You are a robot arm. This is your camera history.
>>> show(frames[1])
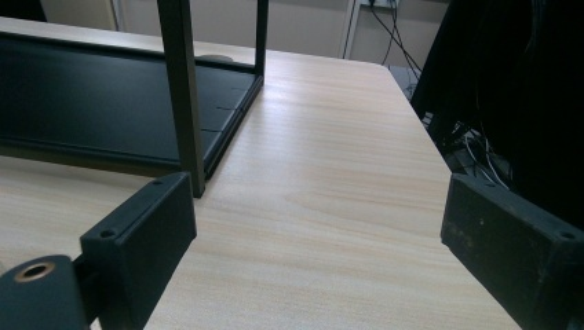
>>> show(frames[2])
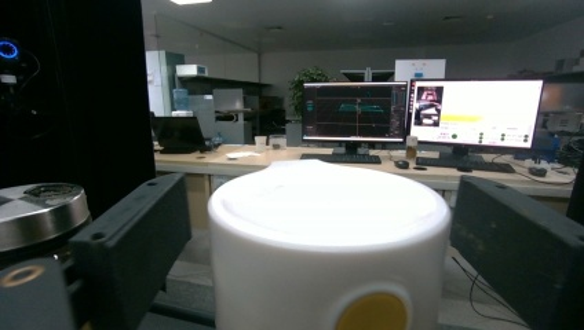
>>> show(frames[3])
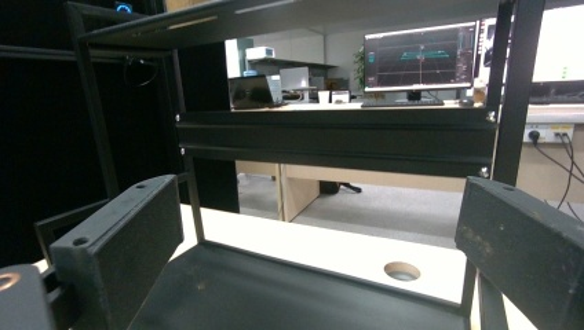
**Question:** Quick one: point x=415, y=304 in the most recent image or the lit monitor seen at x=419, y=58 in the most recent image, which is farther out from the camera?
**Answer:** the lit monitor seen at x=419, y=58 in the most recent image

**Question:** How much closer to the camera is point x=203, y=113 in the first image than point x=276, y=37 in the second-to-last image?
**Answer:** 4733 mm

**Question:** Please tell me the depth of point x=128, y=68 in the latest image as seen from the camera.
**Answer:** 1329 mm

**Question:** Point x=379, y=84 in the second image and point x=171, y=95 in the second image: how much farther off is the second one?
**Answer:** 2779 mm

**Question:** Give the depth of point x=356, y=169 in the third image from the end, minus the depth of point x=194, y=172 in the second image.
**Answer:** -1369 mm

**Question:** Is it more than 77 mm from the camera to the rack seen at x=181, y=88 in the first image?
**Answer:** yes

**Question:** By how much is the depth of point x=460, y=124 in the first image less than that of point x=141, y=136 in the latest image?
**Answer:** 192 mm

